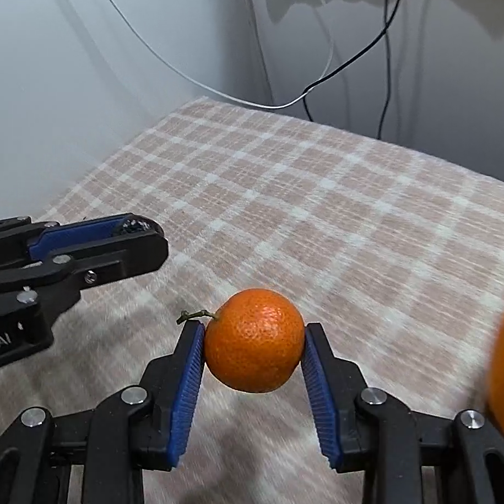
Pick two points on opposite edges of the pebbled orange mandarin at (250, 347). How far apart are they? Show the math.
Physical size ≈ 3.5 cm
Endpoints: (231, 296), (268, 392)
Size in the image = √((268 - 231)² + (392 - 296)²) = 103 px
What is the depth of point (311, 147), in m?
0.295
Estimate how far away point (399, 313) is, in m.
0.178
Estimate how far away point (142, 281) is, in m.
0.240
